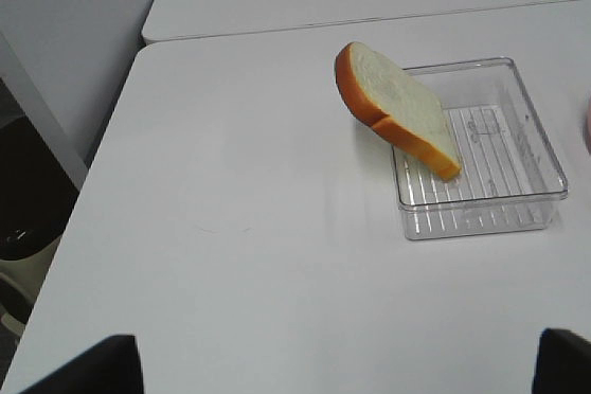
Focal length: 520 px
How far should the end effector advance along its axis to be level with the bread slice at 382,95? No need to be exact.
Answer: Approx. 35 centimeters.
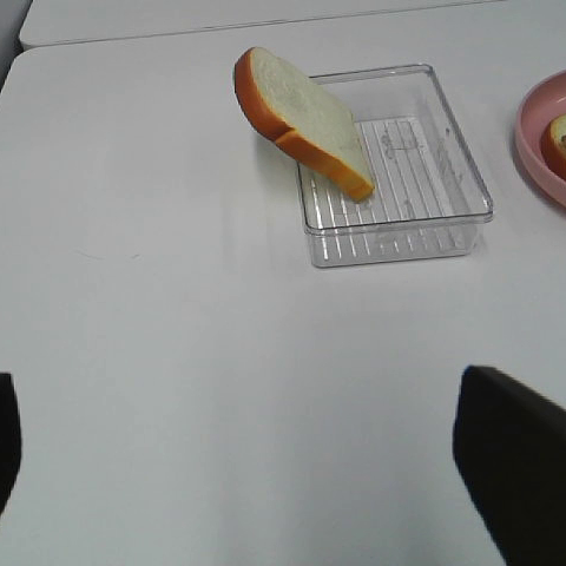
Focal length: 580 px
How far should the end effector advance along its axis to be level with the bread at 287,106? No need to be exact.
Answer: Approx. 35 centimeters.
